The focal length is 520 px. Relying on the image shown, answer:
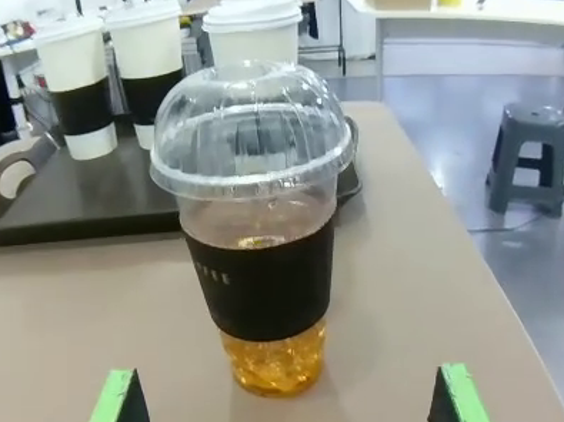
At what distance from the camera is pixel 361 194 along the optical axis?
1.597ft

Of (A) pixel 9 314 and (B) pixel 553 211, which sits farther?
(B) pixel 553 211

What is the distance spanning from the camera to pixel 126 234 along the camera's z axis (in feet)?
1.487

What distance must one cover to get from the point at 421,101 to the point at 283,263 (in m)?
3.419

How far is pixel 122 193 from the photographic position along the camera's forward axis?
52.4 cm

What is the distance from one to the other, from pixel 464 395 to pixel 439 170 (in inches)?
98.78

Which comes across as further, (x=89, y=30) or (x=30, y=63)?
(x=30, y=63)

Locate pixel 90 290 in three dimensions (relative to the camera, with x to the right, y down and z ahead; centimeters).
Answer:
(-15.2, 6.2, 39.0)

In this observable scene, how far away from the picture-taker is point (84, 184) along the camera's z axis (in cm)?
55.3

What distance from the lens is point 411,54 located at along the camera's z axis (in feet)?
13.690

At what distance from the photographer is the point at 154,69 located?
56.0 cm

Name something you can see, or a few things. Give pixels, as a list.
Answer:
- clear cup [257, 231]

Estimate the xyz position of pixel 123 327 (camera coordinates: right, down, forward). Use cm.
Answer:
(-11.2, 8.1, 34.8)

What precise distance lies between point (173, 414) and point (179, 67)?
1.378 feet

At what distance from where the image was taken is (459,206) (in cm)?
217.0

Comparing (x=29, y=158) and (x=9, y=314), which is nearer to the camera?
(x=9, y=314)

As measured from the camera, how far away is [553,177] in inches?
78.87

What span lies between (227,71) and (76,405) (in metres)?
0.216
